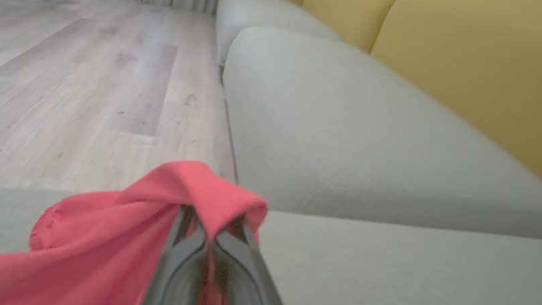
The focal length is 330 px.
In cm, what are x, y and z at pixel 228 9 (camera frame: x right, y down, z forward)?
(-24.4, -81.1, 189.1)

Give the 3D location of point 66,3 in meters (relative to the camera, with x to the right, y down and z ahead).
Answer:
(-1.597, -1.186, 2.377)

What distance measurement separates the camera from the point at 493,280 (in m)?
0.37

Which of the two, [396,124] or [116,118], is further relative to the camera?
[116,118]

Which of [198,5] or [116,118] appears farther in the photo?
[198,5]

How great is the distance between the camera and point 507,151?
0.89 metres

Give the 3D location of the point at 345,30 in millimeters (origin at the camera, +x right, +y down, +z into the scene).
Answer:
(367, -617, 1793)

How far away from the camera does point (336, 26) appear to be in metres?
1.90

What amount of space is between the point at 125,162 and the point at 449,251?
0.84m

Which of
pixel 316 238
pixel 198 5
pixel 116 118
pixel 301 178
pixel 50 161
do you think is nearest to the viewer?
pixel 316 238

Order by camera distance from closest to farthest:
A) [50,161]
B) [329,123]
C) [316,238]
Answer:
[316,238] → [329,123] → [50,161]

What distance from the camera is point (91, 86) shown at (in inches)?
51.05

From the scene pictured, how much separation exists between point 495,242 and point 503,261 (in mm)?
44

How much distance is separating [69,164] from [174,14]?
7.840 ft

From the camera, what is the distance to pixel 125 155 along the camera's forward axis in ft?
3.18

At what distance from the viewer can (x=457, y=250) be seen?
40.2 centimetres

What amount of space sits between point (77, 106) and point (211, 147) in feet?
1.75

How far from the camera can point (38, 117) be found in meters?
1.00

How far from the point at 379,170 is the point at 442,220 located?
5.12 inches

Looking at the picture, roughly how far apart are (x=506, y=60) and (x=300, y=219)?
33.51 inches

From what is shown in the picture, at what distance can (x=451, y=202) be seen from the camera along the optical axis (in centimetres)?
58.8

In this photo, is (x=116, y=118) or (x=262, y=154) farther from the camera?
(x=116, y=118)

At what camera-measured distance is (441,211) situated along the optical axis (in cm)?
58.1
